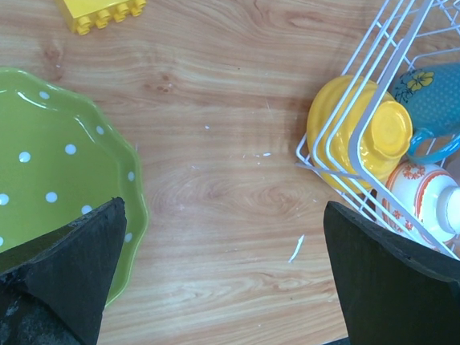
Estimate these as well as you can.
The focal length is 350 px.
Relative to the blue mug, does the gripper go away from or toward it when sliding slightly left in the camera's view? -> Away from
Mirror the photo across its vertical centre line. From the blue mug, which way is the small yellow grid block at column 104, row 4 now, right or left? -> Right
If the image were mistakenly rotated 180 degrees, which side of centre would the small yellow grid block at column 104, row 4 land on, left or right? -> Right
